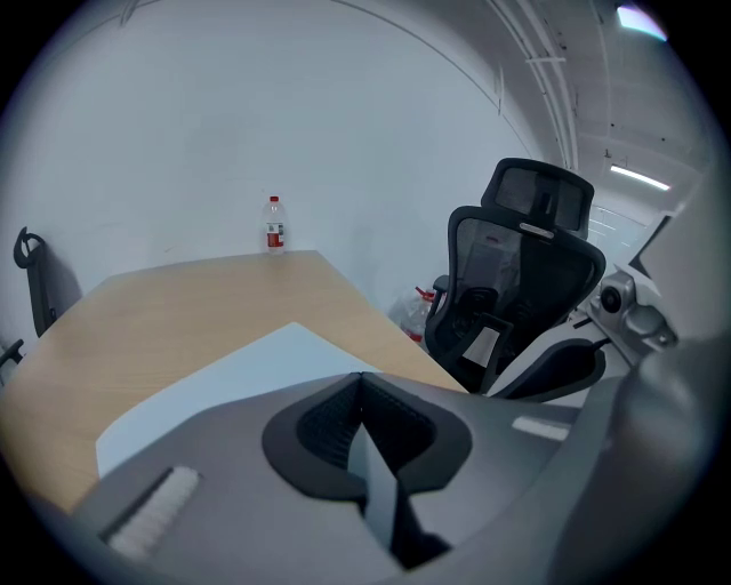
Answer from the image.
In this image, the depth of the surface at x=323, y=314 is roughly 33.1 cm.
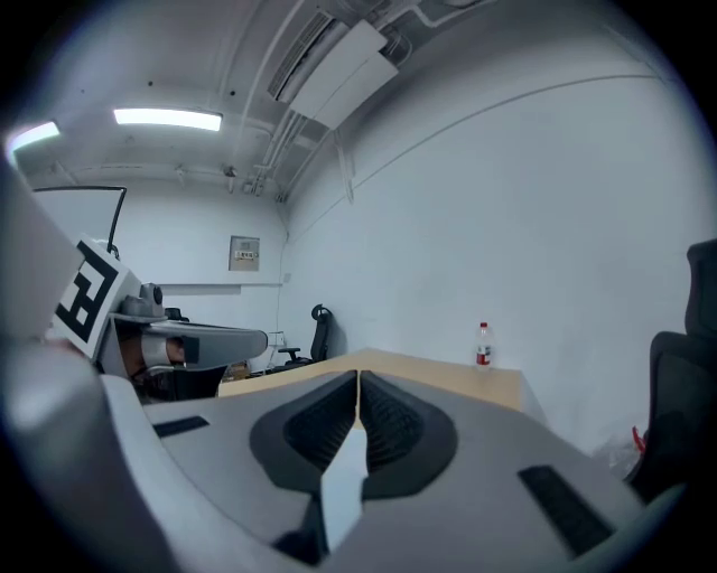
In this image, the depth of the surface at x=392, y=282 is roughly 113.6 cm.
